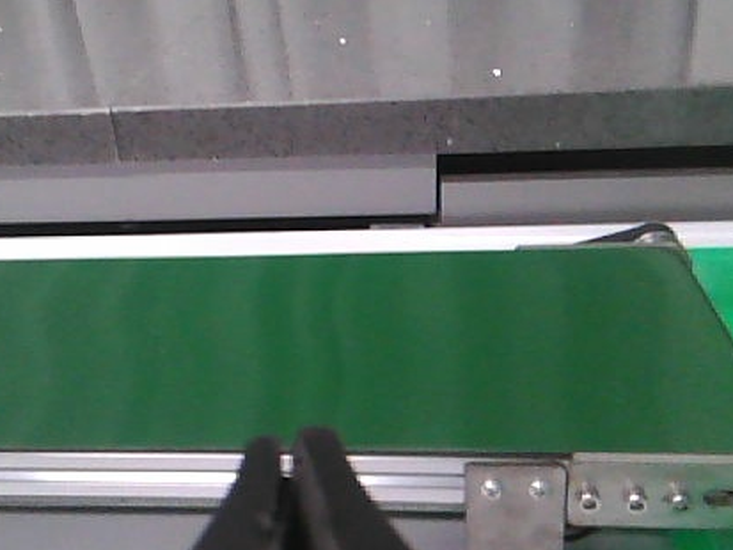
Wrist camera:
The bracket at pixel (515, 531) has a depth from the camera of 31.5 centimetres.
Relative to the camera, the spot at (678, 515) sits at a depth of 30.5 centimetres.
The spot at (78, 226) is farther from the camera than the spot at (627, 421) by 31.7 centimetres.
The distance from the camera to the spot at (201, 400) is 33.3 centimetres.
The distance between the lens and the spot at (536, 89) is 57.3 centimetres.
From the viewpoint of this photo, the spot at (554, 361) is 35.2 centimetres away.
